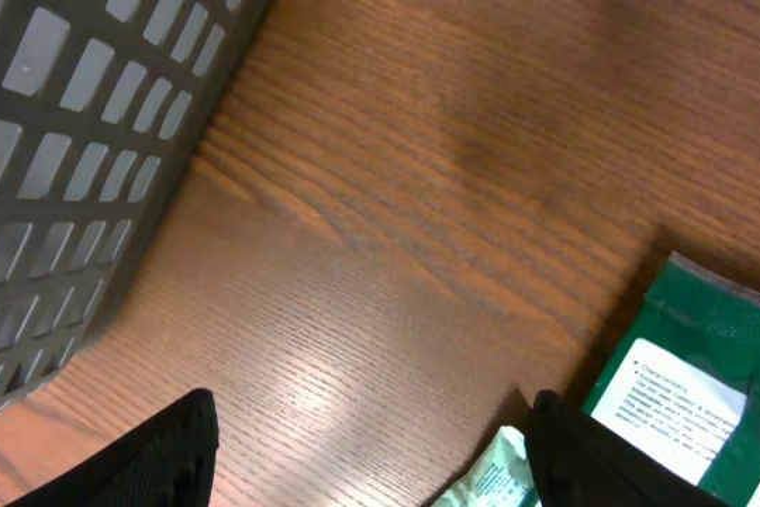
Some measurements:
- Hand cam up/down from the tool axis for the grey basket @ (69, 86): up
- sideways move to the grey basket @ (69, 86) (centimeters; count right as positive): -10.2
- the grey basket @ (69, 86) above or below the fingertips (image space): above
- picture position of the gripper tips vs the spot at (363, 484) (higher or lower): higher
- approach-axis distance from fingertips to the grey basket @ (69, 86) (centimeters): 9.5
